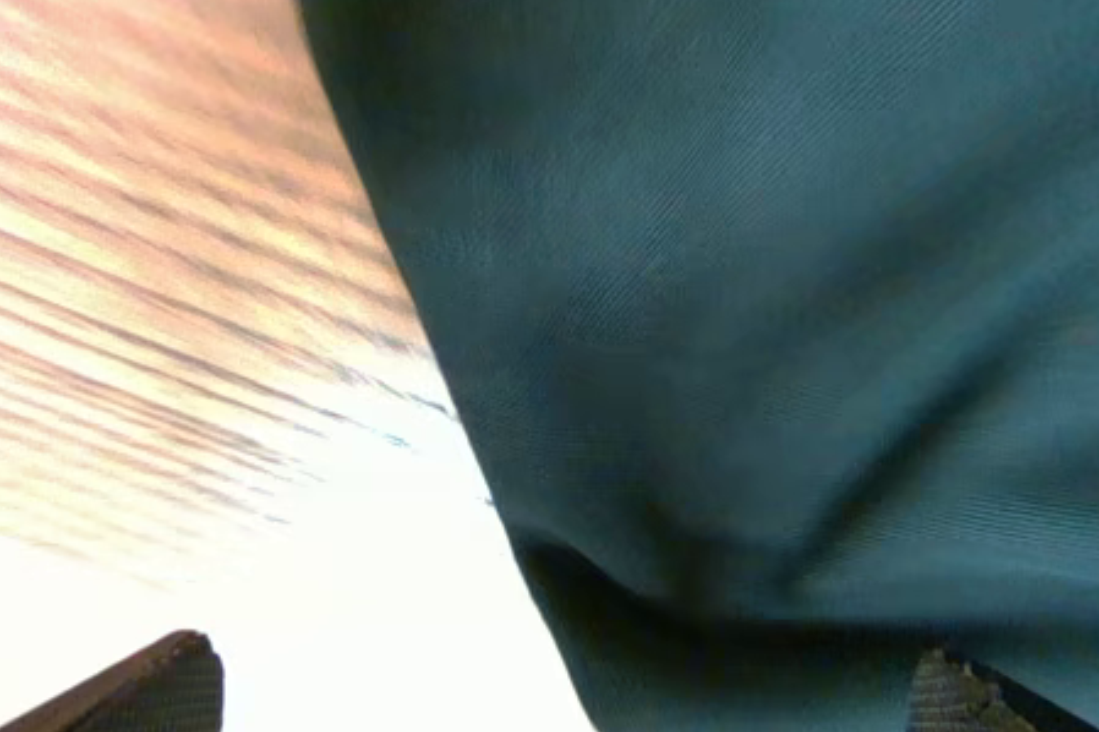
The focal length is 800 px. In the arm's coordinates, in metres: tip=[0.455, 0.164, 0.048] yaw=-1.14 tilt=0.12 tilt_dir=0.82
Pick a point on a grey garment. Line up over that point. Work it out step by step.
Grey garment: pixel (870, 226)
Going straight down, the gripper lands at: (579, 490)
Offset right in the picture ≈ 0.044 m
Offset up in the picture ≈ 0.047 m
Picture right, in the arm's axes = (cos(yaw), sin(yaw)) = (cos(-1.14), sin(-1.14)) = (0.418, -0.909)
Picture up, in the arm's axes = (-sin(yaw), cos(yaw)) = (0.909, 0.418)
Move = offset right × picture right + offset up × picture up = 0.044 × (0.418, -0.909) + 0.047 × (0.909, 0.418) = (0.061, -0.020) m
Goal = tip + move = (0.455, 0.164) + (0.061, -0.020) = (0.516, 0.144) m
Distance to move = √(0.061² + (-0.020)²) = 0.064 m
Already lined up (within 0.02 m)? 0.064 ≥ 0.02, so no
